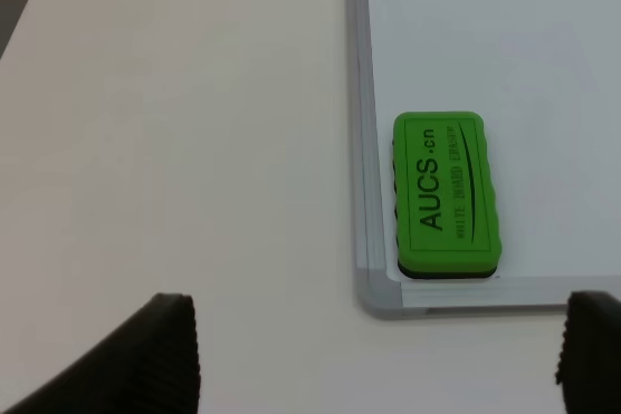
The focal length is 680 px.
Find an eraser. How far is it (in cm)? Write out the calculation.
Pixel: (446, 194)
Endpoints: (396, 197), (494, 192)
Apparent span = sqrt((494 - 396)^2 + (197 - 192)^2) = 98 px
True span: about 5.3 cm
Depth = focal length * true span / apparent span = 680 * 5.3 / 98 = 36.8 cm
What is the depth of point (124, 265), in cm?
36.7
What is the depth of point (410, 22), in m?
0.478
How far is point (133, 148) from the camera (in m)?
0.411
